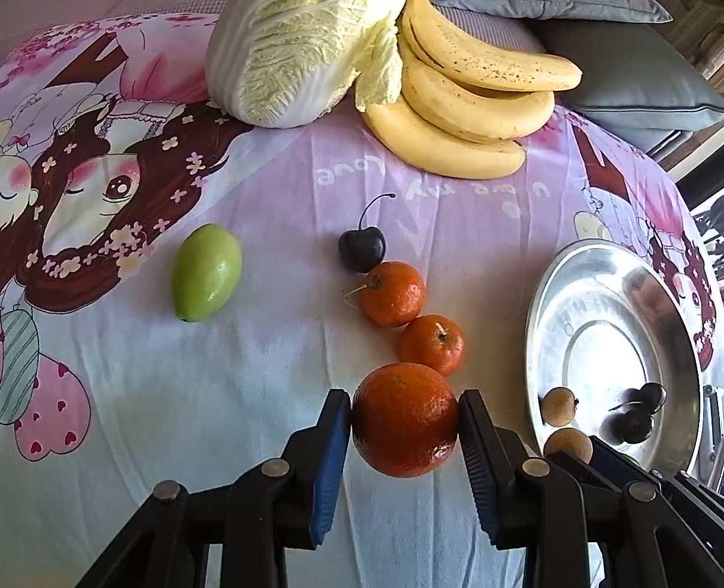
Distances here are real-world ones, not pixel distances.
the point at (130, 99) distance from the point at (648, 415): 19.5 inches
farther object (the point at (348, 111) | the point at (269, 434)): the point at (348, 111)
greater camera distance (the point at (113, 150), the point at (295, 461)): the point at (113, 150)
